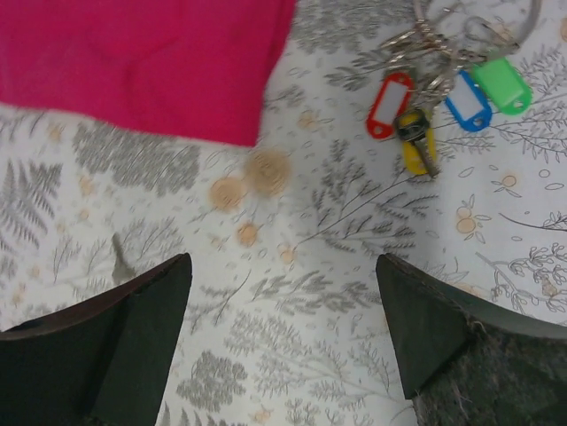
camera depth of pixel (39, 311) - 354 mm.
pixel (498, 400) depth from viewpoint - 67 mm.
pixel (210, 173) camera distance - 296 mm.
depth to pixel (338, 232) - 277 mm.
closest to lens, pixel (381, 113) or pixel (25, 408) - Pixel (25, 408).
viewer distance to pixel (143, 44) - 278 mm.
